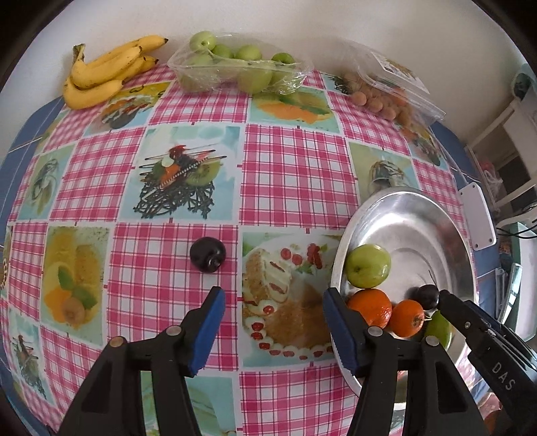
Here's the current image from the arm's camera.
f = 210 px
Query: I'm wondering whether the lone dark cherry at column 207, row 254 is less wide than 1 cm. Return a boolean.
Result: False
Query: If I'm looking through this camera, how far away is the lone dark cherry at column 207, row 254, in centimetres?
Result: ~14.4 cm
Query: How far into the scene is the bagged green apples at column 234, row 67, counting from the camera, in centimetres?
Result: ~17.4 cm
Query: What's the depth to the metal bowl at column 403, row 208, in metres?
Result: ~0.193 m
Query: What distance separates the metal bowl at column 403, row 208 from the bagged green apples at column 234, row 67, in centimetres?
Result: ~24.8 cm
